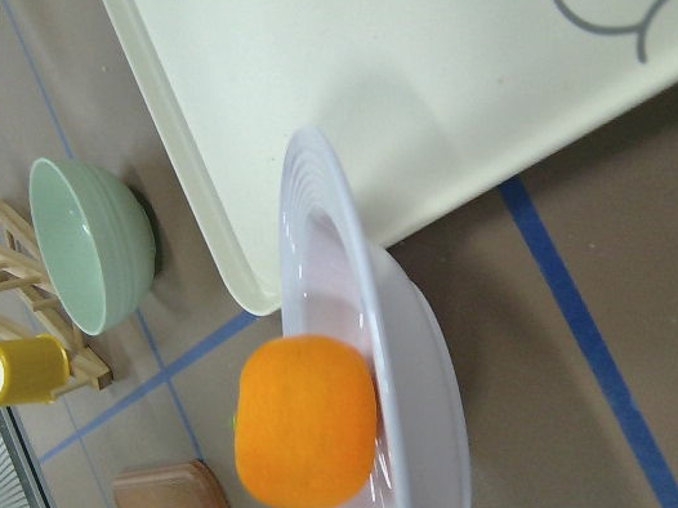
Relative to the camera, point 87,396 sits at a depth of 73.7 cm.
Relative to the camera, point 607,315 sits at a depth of 19.9 cm.
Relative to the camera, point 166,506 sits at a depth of 57.1 cm.
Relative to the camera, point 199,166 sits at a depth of 37.3 cm.
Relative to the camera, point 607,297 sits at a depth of 19.8 cm.
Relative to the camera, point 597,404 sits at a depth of 21.0 cm.
